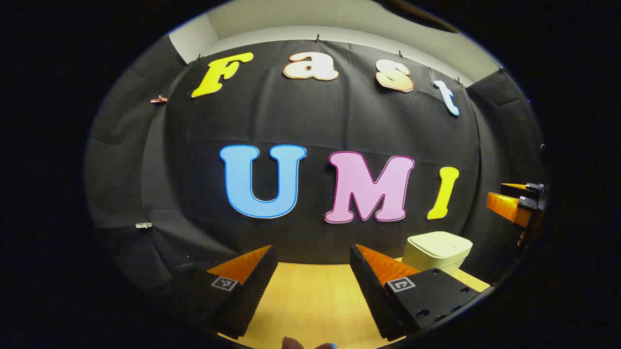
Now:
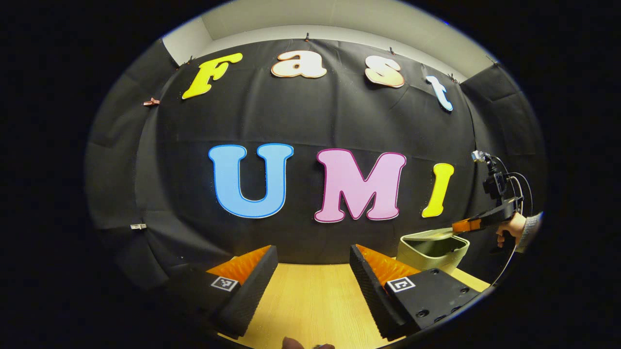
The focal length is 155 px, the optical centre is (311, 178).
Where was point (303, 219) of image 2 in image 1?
[314, 220]
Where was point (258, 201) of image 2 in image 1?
[269, 201]
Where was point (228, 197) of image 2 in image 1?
[239, 197]
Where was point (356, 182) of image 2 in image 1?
[366, 184]
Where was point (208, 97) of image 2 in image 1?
[219, 96]
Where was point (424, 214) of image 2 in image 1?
[429, 216]
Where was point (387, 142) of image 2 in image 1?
[397, 145]
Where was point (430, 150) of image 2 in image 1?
[437, 154]
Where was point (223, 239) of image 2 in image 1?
[231, 239]
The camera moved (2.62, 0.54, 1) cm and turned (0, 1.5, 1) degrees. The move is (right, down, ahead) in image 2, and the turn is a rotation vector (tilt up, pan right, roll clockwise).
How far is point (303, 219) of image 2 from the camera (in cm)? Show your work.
In image 1: (314, 220)
Lens distortion: too large to triangulate
Estimated depth ≈ 55.1 cm
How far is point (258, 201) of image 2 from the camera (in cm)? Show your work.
In image 1: (269, 201)
Lens distortion: small
Without the rotation = (269, 201) rotated by (0, -1.5, -1) degrees = (265, 202)
Disparity in x = 265 − 258 = 7 px, too small to triangulate
Estimated depth ≈ 51.3 cm
